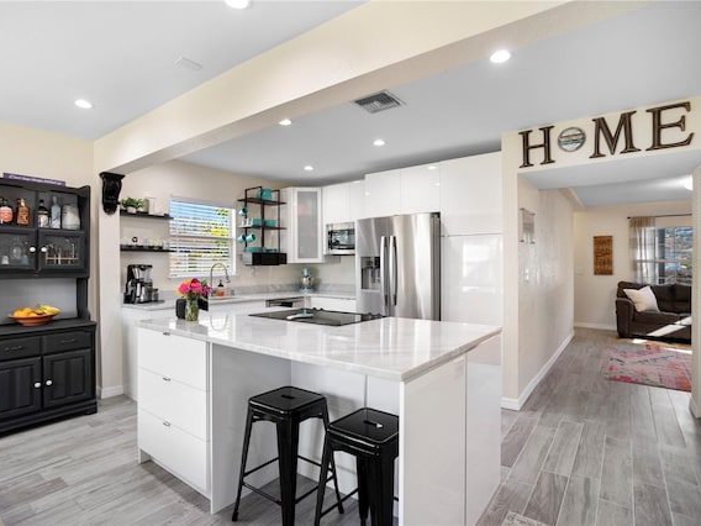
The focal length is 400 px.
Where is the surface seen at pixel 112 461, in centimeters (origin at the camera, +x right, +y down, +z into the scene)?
(-161, 134, 265)

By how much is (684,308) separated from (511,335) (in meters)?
5.26

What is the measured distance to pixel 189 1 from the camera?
6.14 ft

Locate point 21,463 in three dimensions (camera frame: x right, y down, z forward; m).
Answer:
(-2.21, 1.34, 2.61)

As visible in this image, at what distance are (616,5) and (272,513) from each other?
2.73m

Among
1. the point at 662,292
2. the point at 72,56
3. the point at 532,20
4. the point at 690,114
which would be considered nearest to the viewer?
the point at 532,20

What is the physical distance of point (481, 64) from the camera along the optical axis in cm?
245

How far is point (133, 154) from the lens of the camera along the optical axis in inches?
132

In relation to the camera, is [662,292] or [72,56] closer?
[72,56]

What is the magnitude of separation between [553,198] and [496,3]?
4.38m

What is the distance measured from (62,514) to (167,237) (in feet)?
10.1

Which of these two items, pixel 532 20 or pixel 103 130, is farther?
pixel 103 130

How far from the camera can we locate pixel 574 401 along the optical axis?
3.90 meters

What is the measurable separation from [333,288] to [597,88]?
4140mm

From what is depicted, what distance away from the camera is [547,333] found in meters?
5.02

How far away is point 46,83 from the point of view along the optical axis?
8.76 feet

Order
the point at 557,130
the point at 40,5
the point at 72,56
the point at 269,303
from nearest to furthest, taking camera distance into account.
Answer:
the point at 40,5 → the point at 72,56 → the point at 557,130 → the point at 269,303

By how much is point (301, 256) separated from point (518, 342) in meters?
3.09

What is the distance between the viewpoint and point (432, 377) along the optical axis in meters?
1.61

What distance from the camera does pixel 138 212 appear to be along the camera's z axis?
418 cm

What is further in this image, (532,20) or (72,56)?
(72,56)

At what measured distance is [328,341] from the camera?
1.95 metres

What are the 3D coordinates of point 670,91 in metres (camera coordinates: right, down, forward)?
(2.20, -1.17, 2.79)
